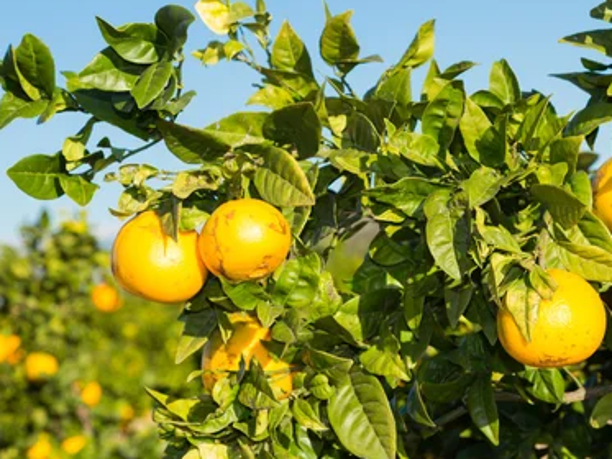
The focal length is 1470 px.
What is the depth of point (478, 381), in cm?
116.5
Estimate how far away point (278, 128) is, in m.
1.081
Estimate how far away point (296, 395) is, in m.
1.103
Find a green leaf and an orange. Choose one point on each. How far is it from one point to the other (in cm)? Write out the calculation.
Green leaf: pixel (363, 418), depth ≈ 107.9 cm
Orange: pixel (558, 325), depth ≈ 101.0 cm
Difference across the image ≈ 15.6 cm
Depth difference = 107.9 - 101.0 = 6.9 cm
Straight-line distance = √(difference across the image² + depth difference²) = √(15.6² + 6.9²) = 17.1 cm
